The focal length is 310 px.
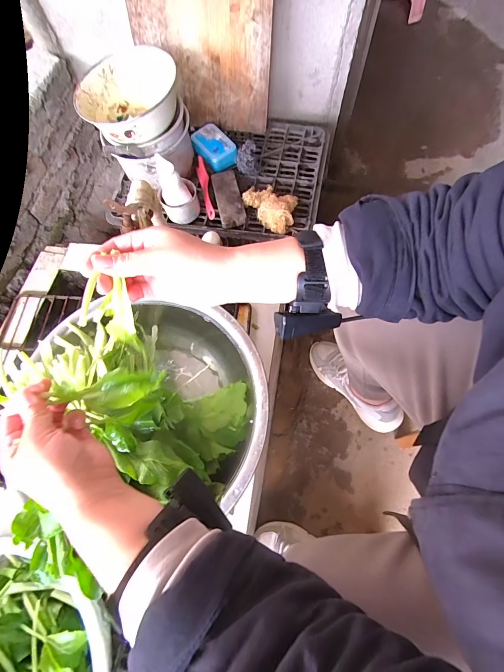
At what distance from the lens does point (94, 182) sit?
100.7cm

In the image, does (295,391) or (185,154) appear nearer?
(185,154)

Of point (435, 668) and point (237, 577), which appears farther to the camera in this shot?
point (237, 577)

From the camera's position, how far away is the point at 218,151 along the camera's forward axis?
0.734m

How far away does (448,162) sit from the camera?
113.3cm

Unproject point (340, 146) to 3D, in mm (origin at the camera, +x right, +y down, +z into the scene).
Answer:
(310, -669, 1096)

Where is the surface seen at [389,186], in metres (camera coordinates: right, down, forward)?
(0.491, -0.532, 1.110)

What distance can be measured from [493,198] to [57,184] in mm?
1007

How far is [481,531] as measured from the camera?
0.522 ft

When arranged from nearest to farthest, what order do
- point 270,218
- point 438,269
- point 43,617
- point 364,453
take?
point 438,269 < point 43,617 < point 270,218 < point 364,453

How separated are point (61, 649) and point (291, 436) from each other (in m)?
0.552

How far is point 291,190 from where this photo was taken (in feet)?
2.493

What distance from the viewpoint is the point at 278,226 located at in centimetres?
66.7

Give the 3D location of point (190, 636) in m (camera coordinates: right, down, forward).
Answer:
(-0.036, 0.179, 0.185)

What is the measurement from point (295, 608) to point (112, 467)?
182mm

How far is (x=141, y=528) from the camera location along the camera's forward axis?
9.34 inches

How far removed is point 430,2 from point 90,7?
2128mm

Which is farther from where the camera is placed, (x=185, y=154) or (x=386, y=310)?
(x=185, y=154)

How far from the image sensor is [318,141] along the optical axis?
2.601 feet

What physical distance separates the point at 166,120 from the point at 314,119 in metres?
0.511

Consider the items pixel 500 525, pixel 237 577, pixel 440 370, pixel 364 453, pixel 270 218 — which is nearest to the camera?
pixel 500 525

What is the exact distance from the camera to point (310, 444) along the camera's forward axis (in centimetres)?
78.3
